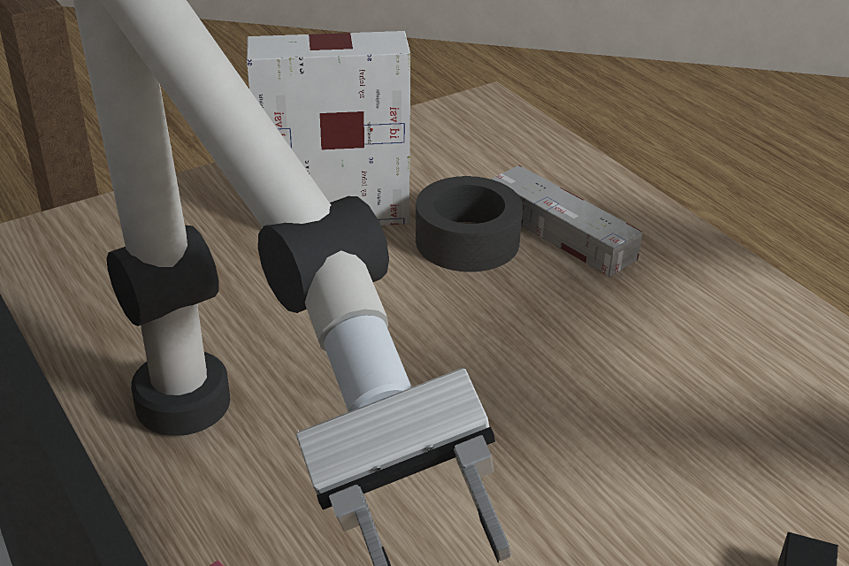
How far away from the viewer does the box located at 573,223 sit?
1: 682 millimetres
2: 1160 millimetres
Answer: 2: 1160 millimetres
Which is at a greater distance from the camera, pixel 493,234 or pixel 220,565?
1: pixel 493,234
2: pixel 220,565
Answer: 1: pixel 493,234
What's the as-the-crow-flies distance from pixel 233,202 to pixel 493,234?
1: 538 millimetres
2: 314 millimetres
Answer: 2: 314 millimetres
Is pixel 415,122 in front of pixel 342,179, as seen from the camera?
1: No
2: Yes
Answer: 1: No
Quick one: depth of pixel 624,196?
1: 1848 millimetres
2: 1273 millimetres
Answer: 2: 1273 millimetres
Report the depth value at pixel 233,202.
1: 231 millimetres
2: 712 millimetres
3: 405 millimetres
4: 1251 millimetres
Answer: 4: 1251 millimetres
